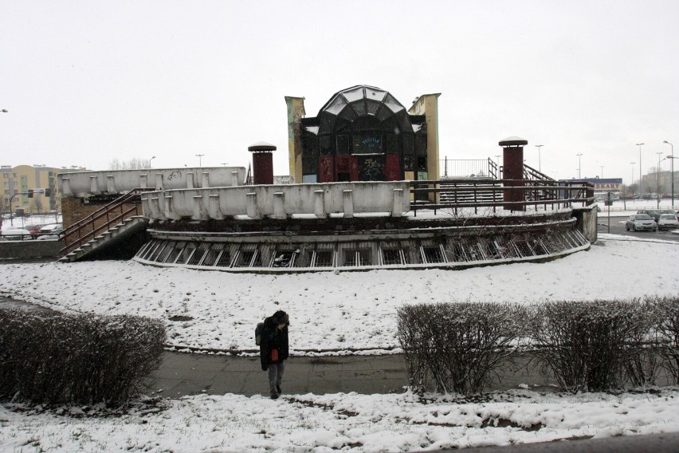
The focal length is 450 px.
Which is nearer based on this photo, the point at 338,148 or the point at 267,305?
the point at 267,305

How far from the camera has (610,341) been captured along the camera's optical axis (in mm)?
5785

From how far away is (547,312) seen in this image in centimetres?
619

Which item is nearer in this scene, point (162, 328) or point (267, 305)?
point (162, 328)

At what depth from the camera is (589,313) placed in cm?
584

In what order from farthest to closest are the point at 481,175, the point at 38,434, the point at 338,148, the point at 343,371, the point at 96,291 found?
1. the point at 481,175
2. the point at 338,148
3. the point at 96,291
4. the point at 343,371
5. the point at 38,434

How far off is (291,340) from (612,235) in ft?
83.0

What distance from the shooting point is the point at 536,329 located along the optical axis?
6121 millimetres

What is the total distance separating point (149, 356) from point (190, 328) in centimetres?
332

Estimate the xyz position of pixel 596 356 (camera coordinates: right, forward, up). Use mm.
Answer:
(3339, 5832, -1682)

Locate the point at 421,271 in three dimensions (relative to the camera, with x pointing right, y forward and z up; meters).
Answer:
(2.23, 12.15, -1.22)

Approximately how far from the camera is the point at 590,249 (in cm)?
1681

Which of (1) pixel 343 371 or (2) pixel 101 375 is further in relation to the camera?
(1) pixel 343 371

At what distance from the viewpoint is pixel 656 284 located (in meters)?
11.8

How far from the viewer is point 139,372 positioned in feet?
20.2

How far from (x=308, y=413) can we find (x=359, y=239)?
7833 millimetres

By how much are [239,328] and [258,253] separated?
4366mm

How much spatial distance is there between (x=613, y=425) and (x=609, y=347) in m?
2.00

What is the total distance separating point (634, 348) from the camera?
19.3 ft

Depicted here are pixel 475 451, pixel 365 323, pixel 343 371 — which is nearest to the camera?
pixel 475 451

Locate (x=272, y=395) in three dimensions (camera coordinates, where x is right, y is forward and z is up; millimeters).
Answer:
(-952, 6344, -2382)

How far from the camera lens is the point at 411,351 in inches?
249

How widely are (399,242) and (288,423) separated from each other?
335 inches
